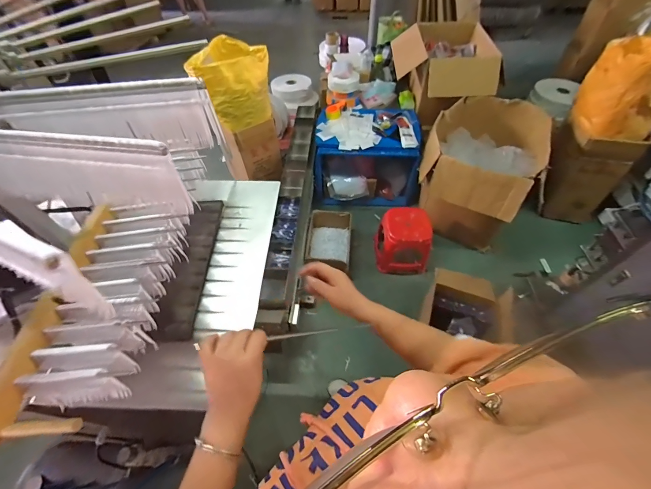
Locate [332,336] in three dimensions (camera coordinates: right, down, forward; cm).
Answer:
(3.6, 45.7, 147.7)

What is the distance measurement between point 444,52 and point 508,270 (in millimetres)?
1459

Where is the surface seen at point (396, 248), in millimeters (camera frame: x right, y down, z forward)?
(372, 20, 1553)

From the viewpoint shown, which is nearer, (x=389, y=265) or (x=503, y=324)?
(x=503, y=324)

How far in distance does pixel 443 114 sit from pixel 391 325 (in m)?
1.575

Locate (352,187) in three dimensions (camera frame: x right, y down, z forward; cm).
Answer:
(16.6, -35.3, 183.9)

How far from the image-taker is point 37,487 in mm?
899

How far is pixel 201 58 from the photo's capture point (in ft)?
5.037

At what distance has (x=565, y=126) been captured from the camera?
179.7cm

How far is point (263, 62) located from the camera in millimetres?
1476

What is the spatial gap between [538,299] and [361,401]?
1532 mm

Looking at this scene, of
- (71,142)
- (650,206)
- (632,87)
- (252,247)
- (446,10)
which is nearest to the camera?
(71,142)

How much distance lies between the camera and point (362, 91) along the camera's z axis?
200.1cm

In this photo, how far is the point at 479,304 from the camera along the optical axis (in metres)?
1.325

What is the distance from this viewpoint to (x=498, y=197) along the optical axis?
4.729 ft

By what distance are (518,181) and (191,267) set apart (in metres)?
1.420

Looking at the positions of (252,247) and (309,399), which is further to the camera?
(309,399)

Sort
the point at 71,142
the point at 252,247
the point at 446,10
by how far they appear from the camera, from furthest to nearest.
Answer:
the point at 446,10 > the point at 252,247 > the point at 71,142

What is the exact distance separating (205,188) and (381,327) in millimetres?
498

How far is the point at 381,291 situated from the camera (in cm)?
191.2

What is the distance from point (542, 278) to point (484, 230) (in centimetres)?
39.8

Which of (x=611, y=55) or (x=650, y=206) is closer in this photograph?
(x=650, y=206)

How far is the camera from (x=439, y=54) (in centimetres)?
196.4
